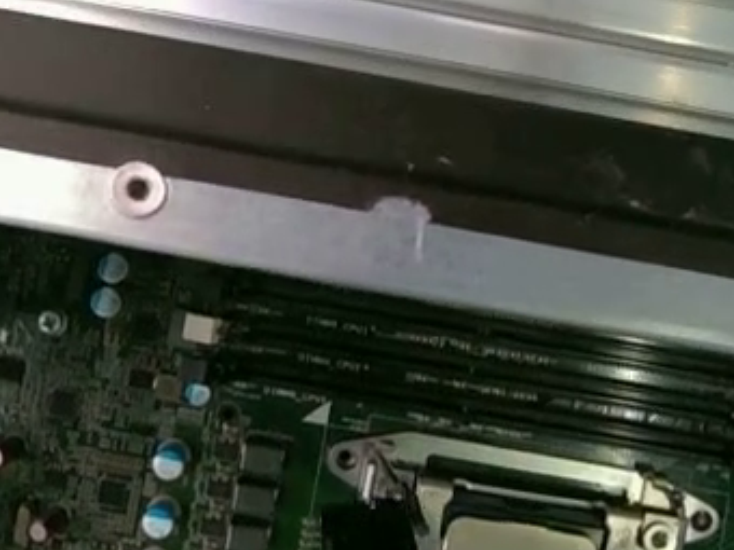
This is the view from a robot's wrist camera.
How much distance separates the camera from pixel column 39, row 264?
22.0 cm

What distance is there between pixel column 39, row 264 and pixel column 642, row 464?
16.5 cm

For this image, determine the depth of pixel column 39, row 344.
22.1 cm

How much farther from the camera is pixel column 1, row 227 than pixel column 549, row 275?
14.2 cm

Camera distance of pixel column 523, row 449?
22.8 cm

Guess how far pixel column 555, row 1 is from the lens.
25.0 cm

